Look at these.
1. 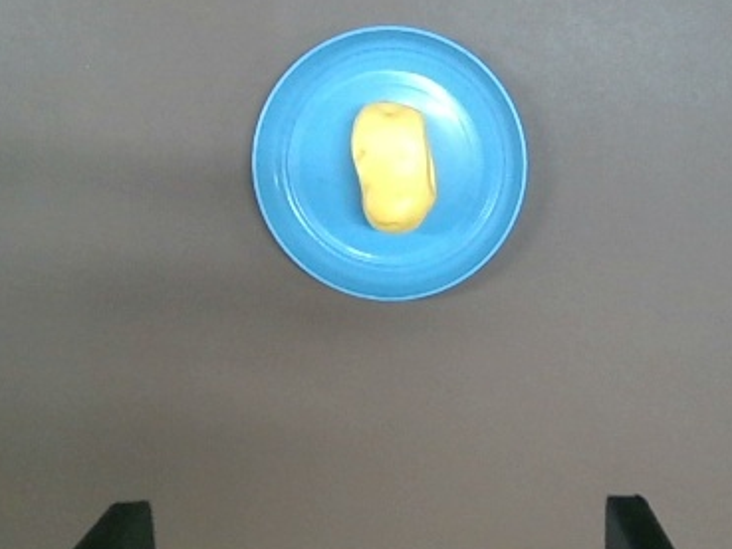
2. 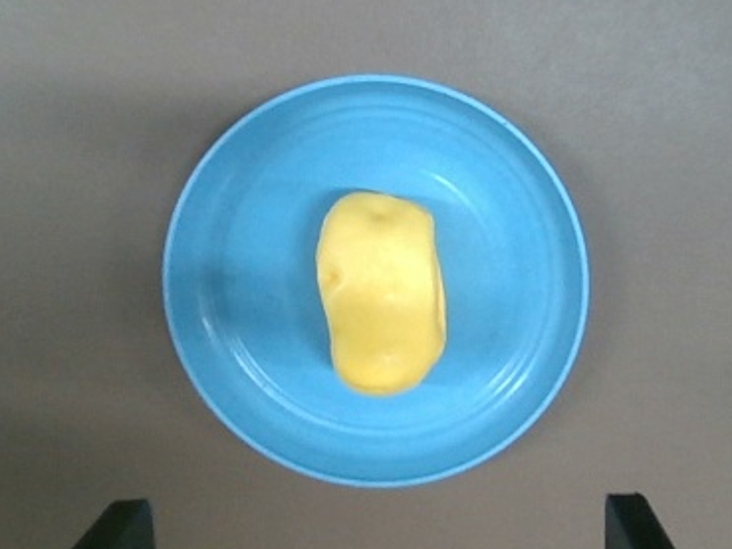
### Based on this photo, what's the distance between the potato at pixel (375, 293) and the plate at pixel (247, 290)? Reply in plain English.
The vector from the potato at pixel (375, 293) to the plate at pixel (247, 290) has a length of 8.1 centimeters.

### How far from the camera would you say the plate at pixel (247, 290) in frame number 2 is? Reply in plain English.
As far as I can tell, the plate at pixel (247, 290) in frame number 2 is 36.5 centimeters from the camera.

